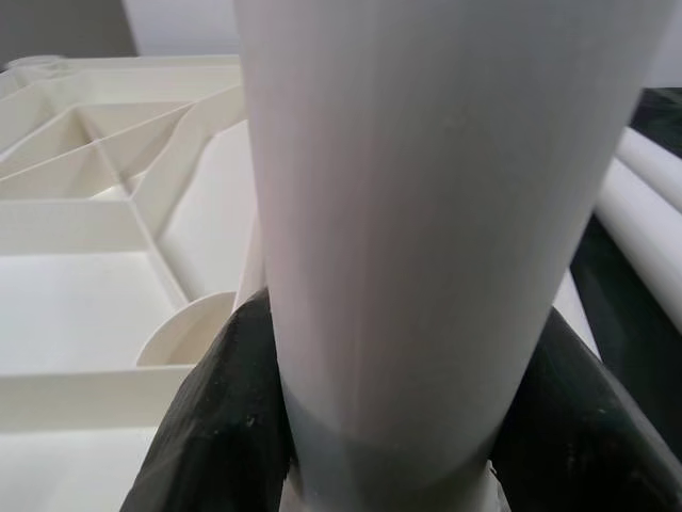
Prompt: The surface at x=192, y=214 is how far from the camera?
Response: Roughly 0.228 meters

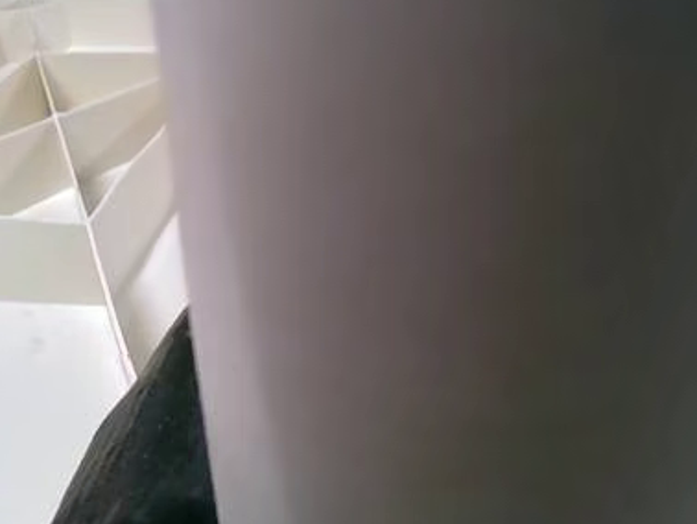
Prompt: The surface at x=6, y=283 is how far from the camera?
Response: Roughly 0.244 meters

